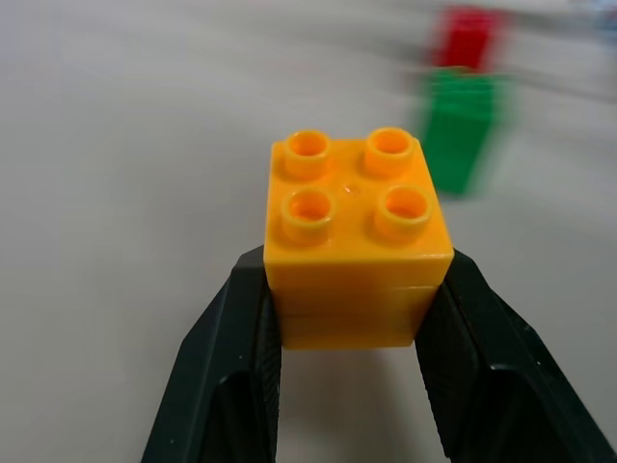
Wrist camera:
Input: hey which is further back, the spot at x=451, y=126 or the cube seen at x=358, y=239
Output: The spot at x=451, y=126
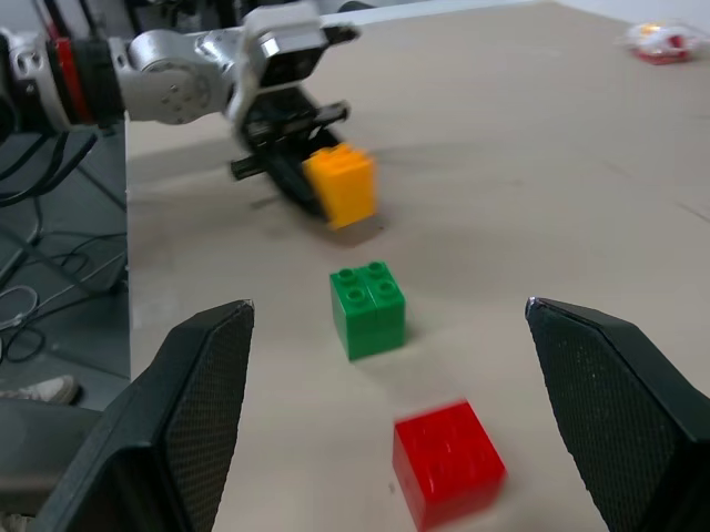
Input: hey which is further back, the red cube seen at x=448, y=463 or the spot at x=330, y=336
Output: The spot at x=330, y=336
